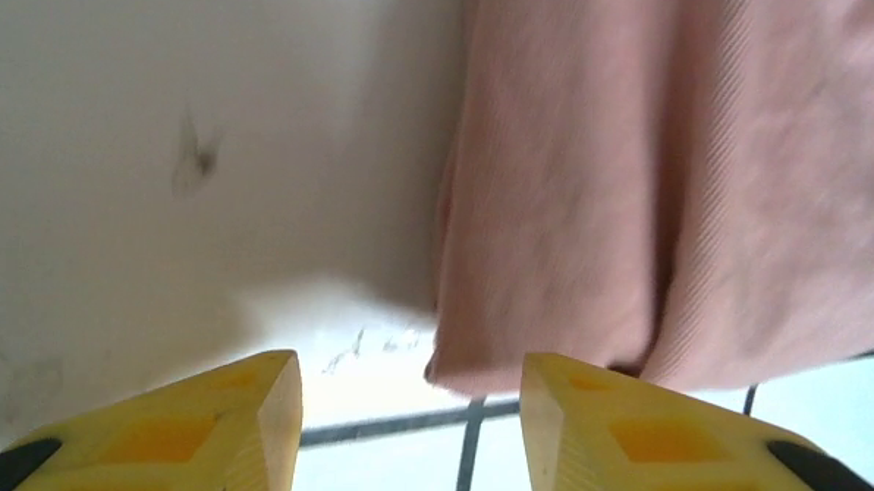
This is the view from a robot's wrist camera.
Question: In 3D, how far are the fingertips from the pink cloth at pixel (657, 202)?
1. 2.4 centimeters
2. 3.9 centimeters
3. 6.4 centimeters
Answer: 3. 6.4 centimeters

